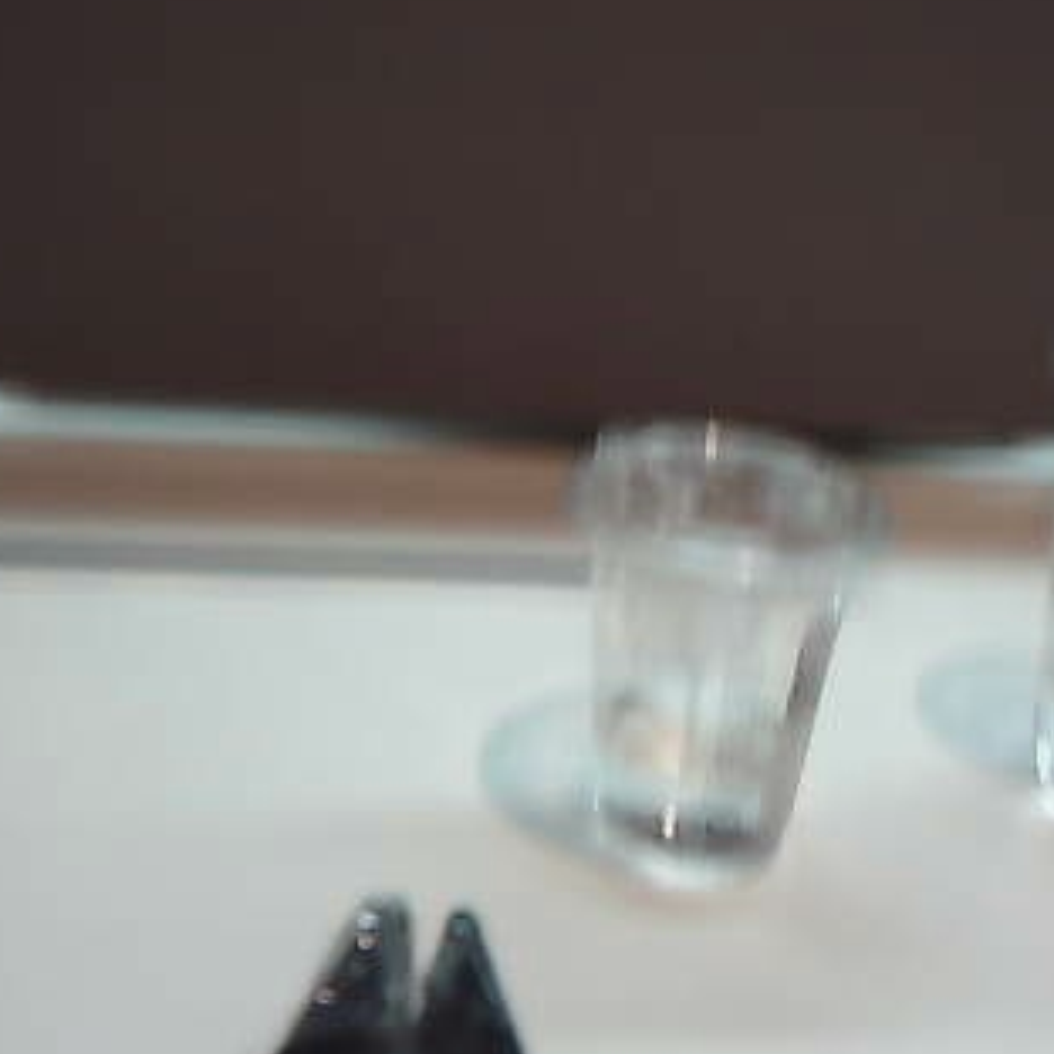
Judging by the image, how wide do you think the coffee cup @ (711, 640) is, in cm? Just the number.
7.1
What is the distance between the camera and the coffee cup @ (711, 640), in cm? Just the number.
43.6
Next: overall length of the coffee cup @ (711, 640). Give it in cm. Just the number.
13.2
